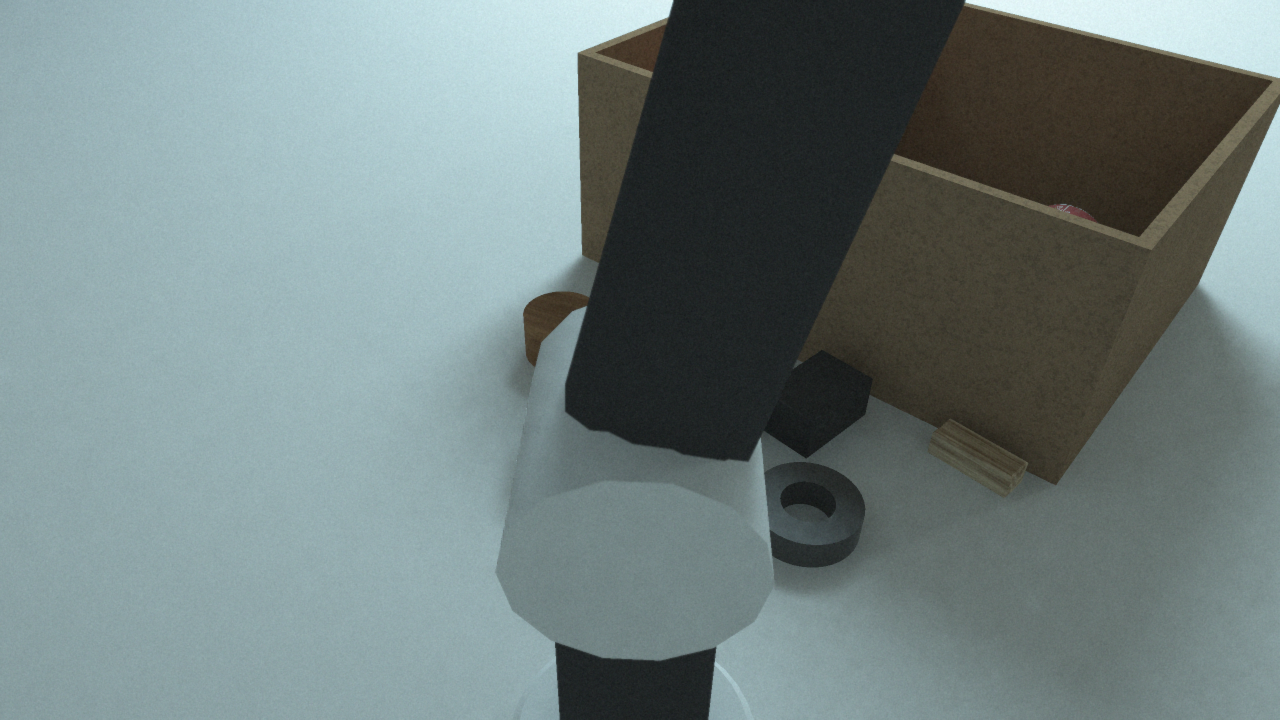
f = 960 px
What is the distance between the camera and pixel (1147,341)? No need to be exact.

0.66 m

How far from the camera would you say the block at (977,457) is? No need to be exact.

0.59 m

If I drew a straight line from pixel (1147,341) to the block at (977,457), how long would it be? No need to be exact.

0.17 m

